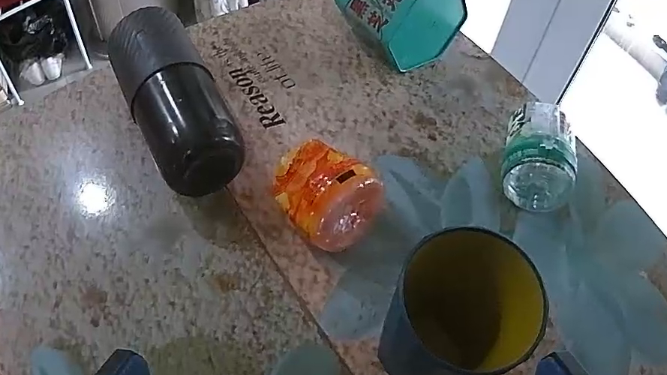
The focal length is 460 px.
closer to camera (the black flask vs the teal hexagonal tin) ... black flask
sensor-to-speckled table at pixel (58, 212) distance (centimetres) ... 33.4
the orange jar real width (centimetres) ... 8.0
